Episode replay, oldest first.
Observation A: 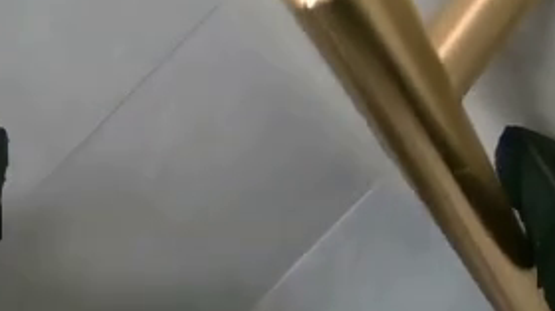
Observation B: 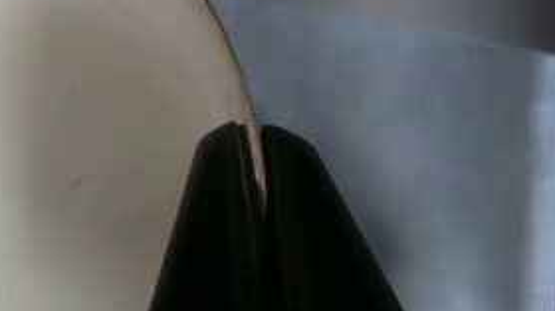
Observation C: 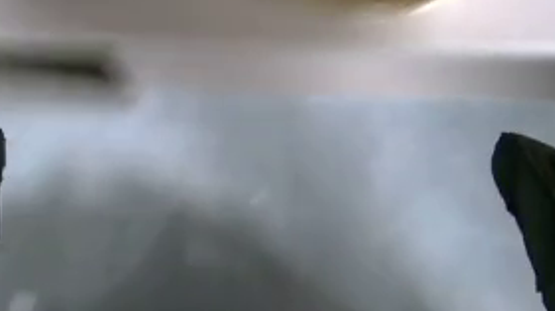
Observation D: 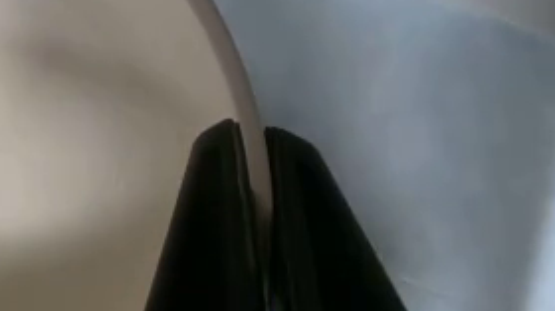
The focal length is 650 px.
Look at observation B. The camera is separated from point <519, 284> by 77.6 centimetres.
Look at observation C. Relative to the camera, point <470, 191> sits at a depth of 61.7 centimetres.
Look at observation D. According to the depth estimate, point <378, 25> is 61.5 centimetres from the camera.
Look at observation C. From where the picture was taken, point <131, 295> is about 66.5 centimetres away.
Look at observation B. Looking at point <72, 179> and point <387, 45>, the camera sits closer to point <72, 179>.
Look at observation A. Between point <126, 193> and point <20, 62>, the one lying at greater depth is point <126, 193>.
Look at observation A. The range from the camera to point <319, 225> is 86.0 centimetres.
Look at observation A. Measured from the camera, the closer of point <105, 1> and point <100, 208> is point <105, 1>.
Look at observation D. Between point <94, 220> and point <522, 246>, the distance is 57.1 centimetres.
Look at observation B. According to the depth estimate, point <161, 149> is 15.1 centimetres from the camera.
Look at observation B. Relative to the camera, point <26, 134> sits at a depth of 15.9 centimetres.
